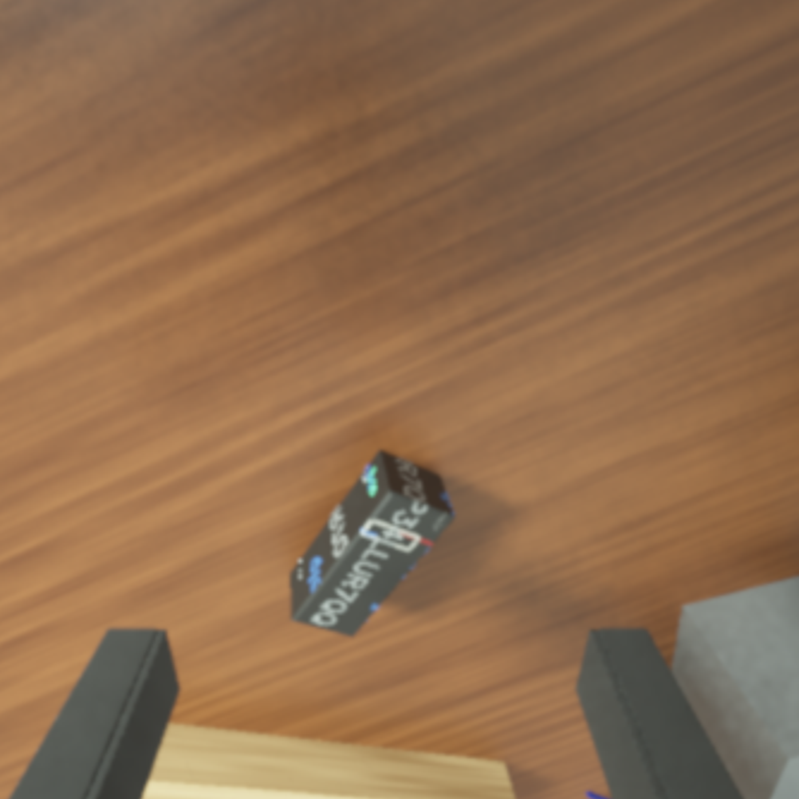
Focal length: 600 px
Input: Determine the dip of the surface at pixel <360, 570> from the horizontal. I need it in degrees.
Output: approximately 0°
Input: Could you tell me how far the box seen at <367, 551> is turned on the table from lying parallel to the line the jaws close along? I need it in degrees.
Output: approximately 58°
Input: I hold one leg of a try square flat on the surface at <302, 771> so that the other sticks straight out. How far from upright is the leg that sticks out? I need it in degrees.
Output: approximately 90°
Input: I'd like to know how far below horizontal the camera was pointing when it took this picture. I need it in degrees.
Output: approximately 57°
